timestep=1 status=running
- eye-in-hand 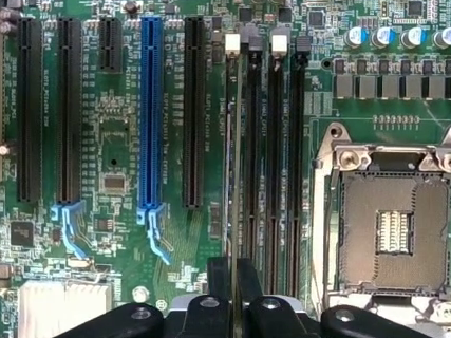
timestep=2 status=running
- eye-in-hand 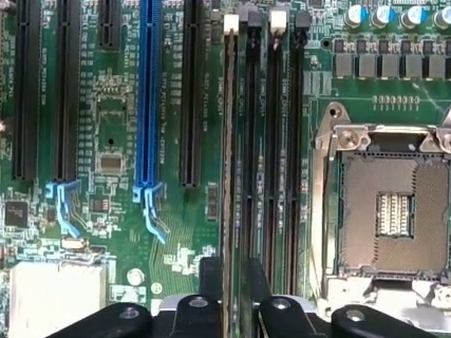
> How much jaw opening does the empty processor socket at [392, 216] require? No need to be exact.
48 mm
